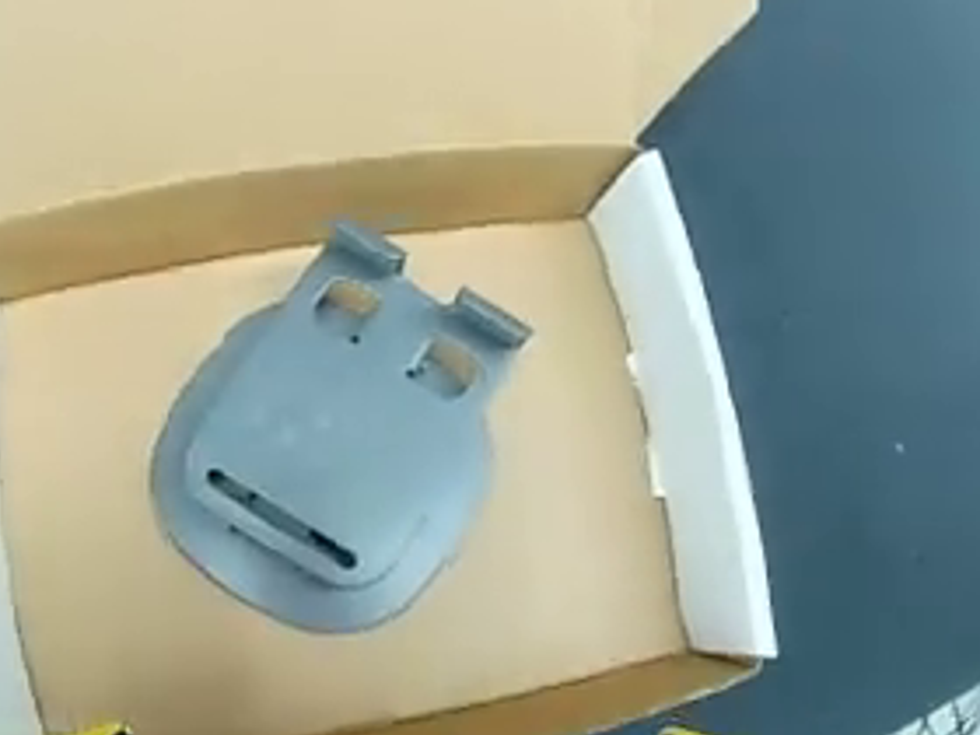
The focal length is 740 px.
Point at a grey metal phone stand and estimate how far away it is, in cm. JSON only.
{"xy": [323, 456], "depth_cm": 17.9}
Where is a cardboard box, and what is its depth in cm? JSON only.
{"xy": [687, 463], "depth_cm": 18.5}
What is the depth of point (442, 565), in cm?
19.7
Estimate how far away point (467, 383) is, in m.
0.187
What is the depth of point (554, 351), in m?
0.208
